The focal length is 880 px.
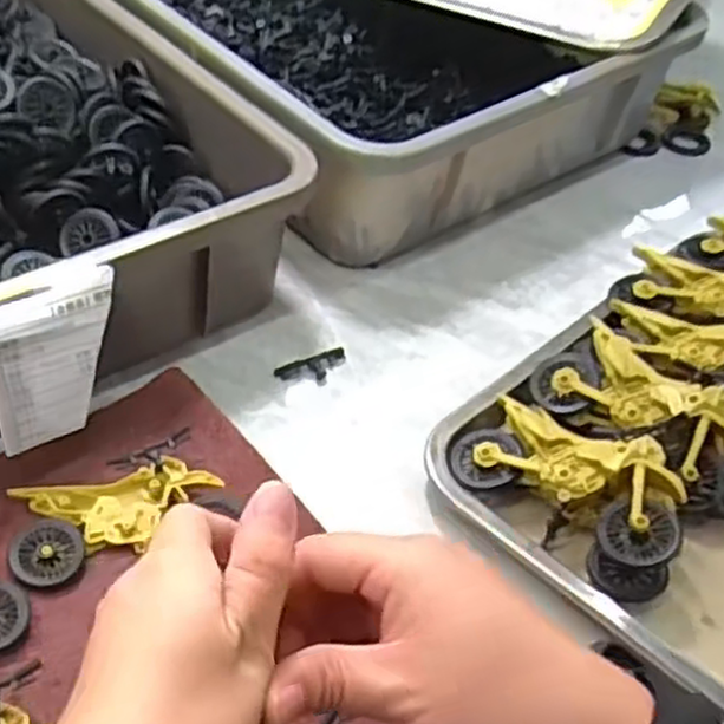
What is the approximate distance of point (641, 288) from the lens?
0.596m

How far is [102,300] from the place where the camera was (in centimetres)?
44.1

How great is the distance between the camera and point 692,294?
0.593 meters

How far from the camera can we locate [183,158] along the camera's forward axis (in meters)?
0.607

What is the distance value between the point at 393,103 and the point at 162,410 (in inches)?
14.28

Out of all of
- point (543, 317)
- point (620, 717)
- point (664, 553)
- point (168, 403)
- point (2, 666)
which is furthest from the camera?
point (543, 317)

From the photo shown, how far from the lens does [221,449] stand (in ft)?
1.586

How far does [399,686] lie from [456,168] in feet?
1.384

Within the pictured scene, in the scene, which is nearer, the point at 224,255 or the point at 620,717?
the point at 620,717

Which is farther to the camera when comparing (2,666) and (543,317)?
(543,317)

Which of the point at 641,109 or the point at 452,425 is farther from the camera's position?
the point at 641,109

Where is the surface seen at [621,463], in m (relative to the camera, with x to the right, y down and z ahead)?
(0.128, 0.053, 0.465)

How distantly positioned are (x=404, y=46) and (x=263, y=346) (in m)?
0.340

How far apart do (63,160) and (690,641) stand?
17.75 inches

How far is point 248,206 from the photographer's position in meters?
0.495

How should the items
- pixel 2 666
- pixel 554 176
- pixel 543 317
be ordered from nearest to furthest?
1. pixel 2 666
2. pixel 543 317
3. pixel 554 176

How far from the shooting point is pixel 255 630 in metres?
0.251

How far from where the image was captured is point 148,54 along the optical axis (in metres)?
0.615

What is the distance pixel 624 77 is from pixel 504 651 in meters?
0.521

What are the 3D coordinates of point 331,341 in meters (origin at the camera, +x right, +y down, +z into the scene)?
(-0.021, -0.011, 0.570)

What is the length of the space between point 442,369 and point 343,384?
0.066 m

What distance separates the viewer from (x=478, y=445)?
0.487m

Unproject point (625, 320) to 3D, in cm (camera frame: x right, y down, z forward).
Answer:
(15.8, -2.2, 58.2)
